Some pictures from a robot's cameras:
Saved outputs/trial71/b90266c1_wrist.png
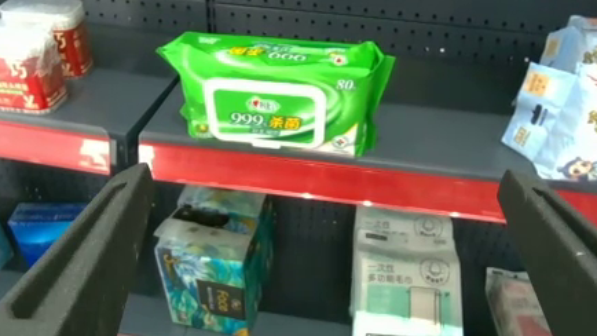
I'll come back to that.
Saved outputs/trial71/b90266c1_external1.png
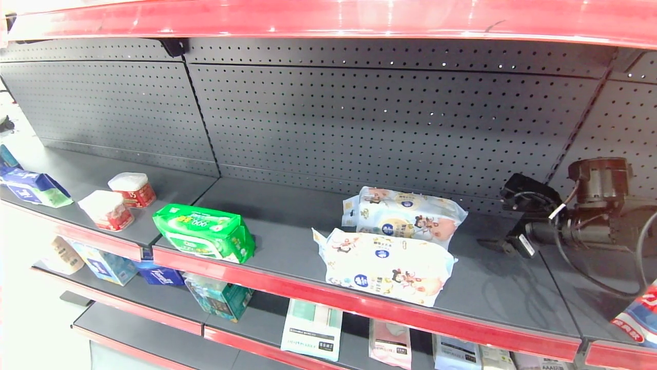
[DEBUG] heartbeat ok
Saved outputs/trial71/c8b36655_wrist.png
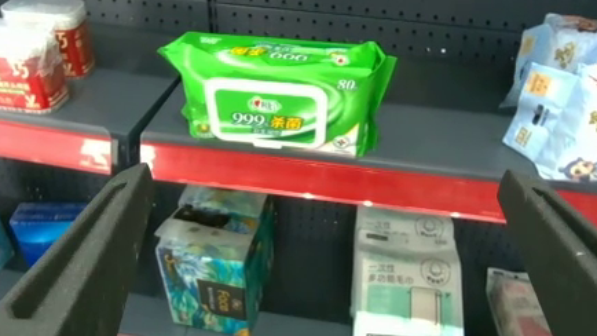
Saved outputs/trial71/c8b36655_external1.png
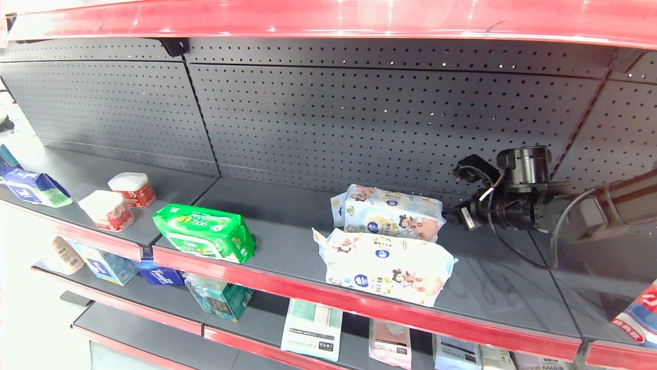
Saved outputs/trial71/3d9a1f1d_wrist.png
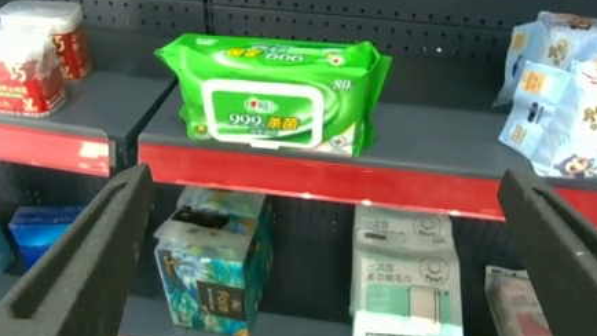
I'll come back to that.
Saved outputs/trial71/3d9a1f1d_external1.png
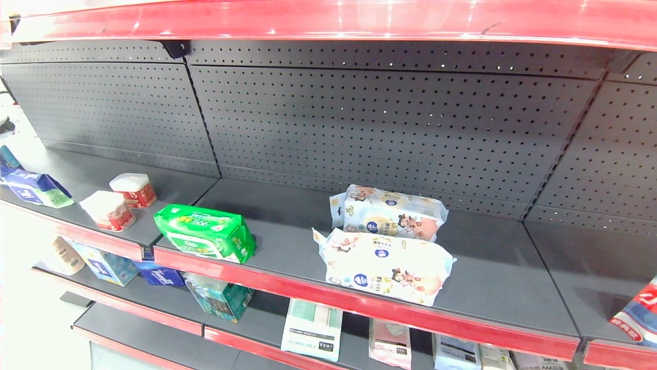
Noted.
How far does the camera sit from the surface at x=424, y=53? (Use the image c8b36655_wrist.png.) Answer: 67.4 centimeters.
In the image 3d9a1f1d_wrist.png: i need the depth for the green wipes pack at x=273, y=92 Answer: 41.9 centimeters.
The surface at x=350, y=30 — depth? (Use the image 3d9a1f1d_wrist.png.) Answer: 67.3 centimeters.
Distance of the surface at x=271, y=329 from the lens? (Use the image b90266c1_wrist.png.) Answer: 72.5 centimeters.
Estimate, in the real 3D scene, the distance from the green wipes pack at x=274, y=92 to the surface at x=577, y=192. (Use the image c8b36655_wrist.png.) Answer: 31.1 centimeters.
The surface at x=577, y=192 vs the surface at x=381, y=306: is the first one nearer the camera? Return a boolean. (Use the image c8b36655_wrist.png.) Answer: True
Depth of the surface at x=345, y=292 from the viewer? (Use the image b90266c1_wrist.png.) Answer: 80.5 centimeters.
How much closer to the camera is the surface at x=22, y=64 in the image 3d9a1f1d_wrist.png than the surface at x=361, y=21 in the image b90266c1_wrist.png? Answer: 20.6 centimeters.
